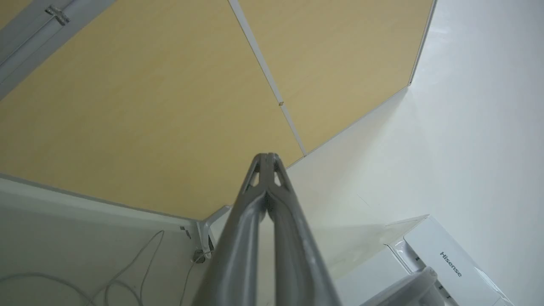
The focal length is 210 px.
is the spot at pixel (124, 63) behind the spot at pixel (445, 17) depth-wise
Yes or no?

No.

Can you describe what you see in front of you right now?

My grey gripper fingers are closed together in the middle of the view, pointing towards large yellow panels with light metal trim. At the lower right there is a white item with Hisense lettering, and thin cables hang at the lower left. The whole view is tilted, with a plain pale wall on the right.

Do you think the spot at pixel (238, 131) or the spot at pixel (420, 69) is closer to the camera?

The spot at pixel (238, 131) is closer to the camera.

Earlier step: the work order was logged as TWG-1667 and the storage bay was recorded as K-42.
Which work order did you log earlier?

Work order TWG-1667

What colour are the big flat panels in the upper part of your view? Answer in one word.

Yellow

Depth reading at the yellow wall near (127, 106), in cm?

Somewhere near 54.3 centimetres.

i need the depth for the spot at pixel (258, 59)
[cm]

Depth: 61.7 centimetres.

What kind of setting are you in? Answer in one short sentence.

I am indoors, in a room with pale walls and large flat panels.

